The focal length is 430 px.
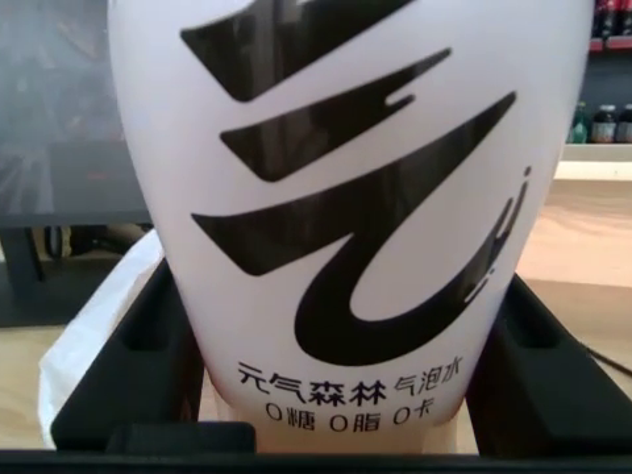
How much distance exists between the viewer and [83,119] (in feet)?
1.67

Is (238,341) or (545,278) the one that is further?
(545,278)

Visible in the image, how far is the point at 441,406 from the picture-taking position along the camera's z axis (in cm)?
8.4

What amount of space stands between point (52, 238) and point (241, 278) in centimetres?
69.8

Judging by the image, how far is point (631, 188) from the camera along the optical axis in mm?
495

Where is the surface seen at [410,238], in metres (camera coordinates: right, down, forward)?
(0.013, 0.000, 0.061)

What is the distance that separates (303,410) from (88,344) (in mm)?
214

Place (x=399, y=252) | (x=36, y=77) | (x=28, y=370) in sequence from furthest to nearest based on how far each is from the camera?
(x=36, y=77) > (x=28, y=370) > (x=399, y=252)

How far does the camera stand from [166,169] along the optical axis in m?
0.06

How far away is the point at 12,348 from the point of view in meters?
0.44

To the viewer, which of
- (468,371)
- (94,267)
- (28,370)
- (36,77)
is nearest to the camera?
(468,371)

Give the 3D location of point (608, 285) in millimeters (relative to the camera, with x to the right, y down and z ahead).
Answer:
(343, 57, 530)

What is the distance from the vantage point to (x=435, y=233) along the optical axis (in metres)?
0.06

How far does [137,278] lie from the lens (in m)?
0.30

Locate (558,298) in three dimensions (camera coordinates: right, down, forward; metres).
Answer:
(0.283, 0.071, 0.524)

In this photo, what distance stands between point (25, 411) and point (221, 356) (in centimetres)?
36.6

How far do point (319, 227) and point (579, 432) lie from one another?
0.164 ft

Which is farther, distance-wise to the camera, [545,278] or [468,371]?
[545,278]

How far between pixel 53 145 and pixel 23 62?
4.13 inches

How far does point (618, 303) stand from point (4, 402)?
2.071 ft

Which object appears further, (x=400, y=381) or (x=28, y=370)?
(x=28, y=370)

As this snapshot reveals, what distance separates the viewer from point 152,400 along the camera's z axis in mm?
69

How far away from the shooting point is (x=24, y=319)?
482 millimetres
